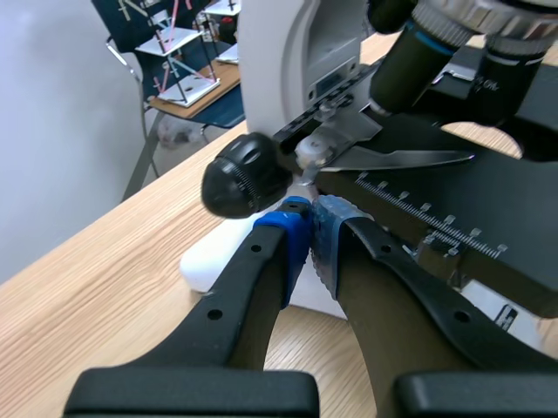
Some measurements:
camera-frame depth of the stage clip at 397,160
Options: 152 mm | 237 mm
152 mm
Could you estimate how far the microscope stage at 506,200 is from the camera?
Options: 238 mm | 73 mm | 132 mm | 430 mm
132 mm
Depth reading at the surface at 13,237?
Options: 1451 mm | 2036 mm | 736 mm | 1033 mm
1033 mm
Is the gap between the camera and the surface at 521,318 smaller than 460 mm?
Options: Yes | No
Yes
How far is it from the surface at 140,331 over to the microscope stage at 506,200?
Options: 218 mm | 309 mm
309 mm
